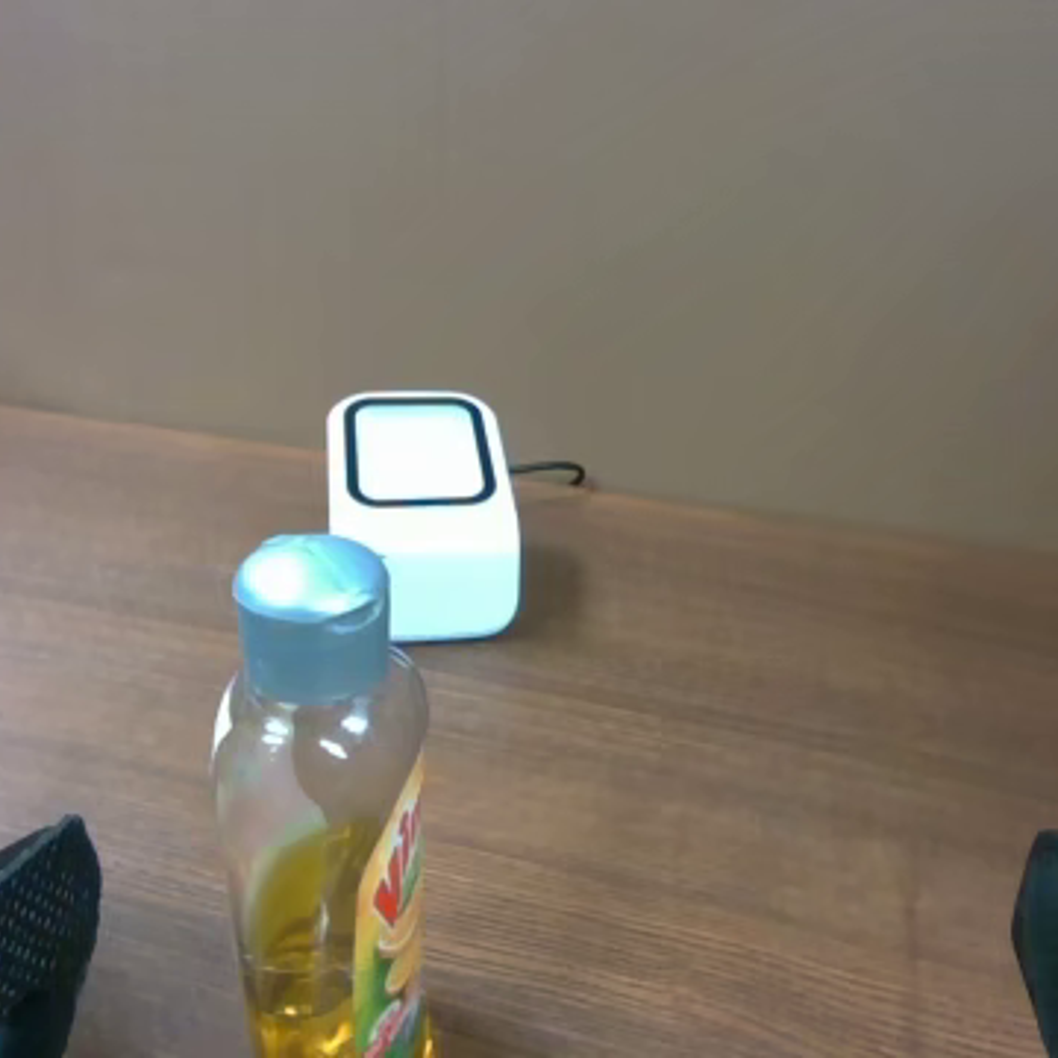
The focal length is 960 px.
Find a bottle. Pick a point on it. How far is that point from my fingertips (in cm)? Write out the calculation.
Where the fingertips would meet: at (556, 876), depth ≈ 9.5 cm
Bottle: at (321, 747), depth ≈ 19.4 cm
Forward = object depth − fingertip depth = 19.4 − 9.5 = 9.9 cm
Right of the fingertips ≈ -4.8 cm
Down from the fingertips ≈ 1.0 cm
Distance = √(forward² + right² + down²) = √(9.9² + (-4.8)² + 1.0²) = 11.0 cm
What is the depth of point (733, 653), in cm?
47.2
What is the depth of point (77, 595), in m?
0.483
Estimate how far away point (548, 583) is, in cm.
52.5
